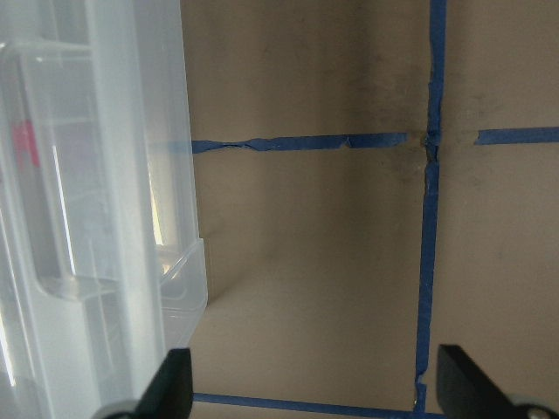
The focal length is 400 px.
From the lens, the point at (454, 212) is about 293 millimeters away.
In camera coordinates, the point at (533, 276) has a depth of 296 millimeters.
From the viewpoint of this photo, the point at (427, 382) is 337 millimeters away.
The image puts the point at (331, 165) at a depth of 299 millimeters.
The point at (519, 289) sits 301 millimeters from the camera.
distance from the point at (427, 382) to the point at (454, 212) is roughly 150 millimeters
